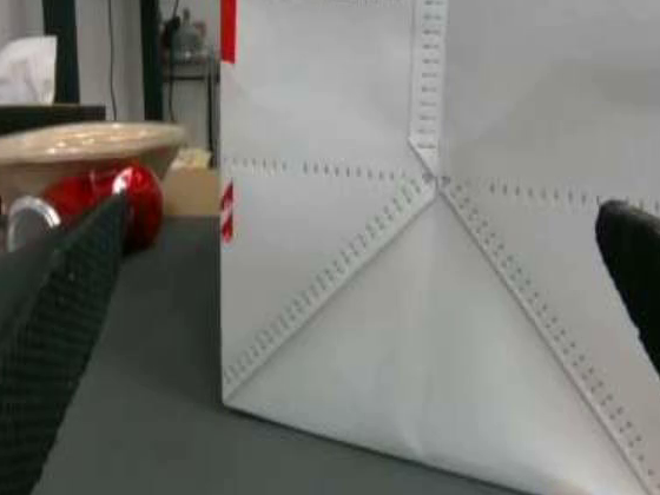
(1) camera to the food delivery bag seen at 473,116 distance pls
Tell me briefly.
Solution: Roughly 22.4 cm from the viewpoint.
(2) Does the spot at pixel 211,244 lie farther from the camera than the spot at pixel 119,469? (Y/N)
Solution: Y
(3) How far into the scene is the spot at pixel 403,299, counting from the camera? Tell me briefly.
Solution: Close to 24.7 cm.
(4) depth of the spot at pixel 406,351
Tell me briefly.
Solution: Roughly 25.0 cm.
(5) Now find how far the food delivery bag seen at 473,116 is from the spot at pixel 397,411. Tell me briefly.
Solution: Around 10.1 cm, point to point.
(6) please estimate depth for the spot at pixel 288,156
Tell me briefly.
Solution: The camera is 25.3 cm from the spot at pixel 288,156.
